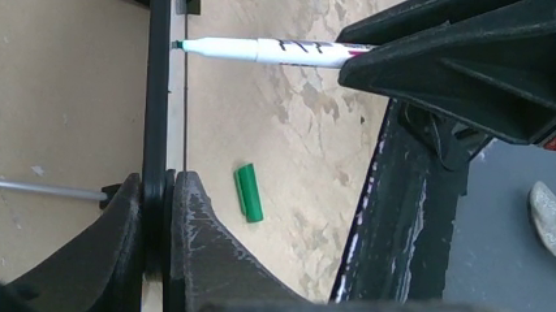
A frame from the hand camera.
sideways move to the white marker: right: 2.9 cm
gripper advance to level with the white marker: 7.8 cm
